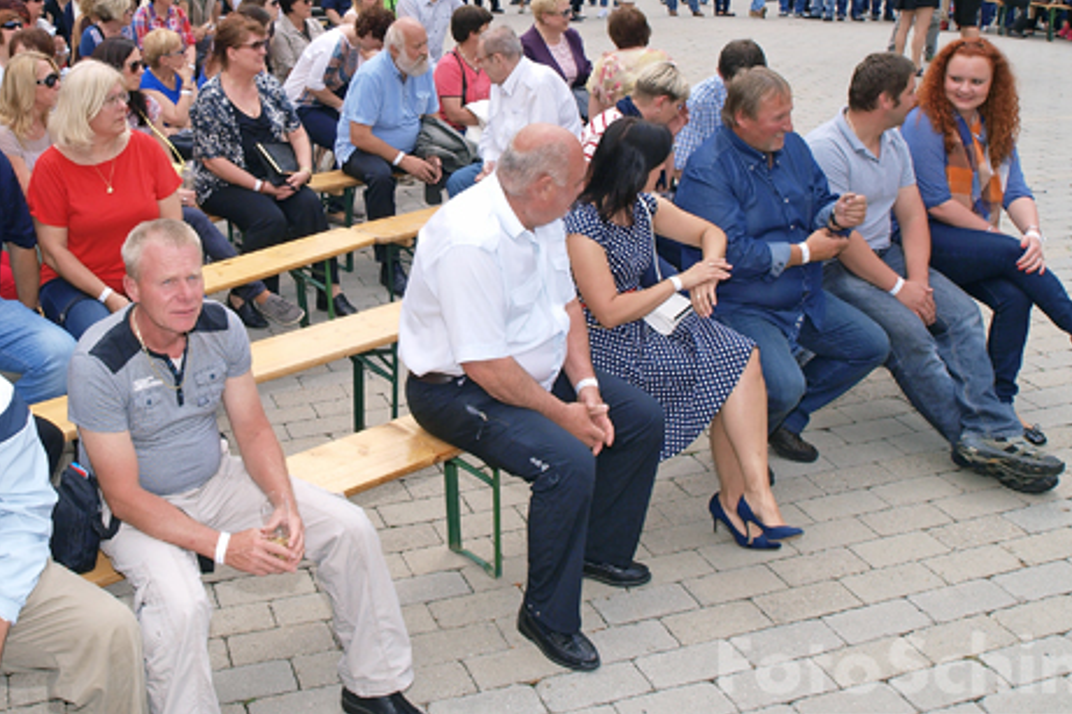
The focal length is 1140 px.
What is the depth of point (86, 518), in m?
3.258
